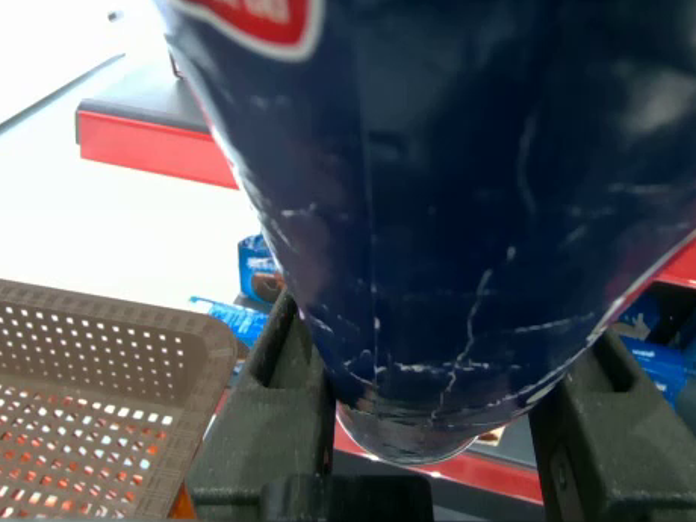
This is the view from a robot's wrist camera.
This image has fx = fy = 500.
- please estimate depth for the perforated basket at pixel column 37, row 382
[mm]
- That's 367 mm.
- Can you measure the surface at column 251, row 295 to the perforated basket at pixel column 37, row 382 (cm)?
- approx 41.9 cm
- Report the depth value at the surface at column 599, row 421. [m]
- Roughly 0.075 m from the viewpoint.
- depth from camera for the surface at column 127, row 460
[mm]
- Somewhere near 335 mm.
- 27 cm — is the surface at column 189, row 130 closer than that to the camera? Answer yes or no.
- No
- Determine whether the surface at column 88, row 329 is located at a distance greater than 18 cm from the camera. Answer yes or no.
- Yes
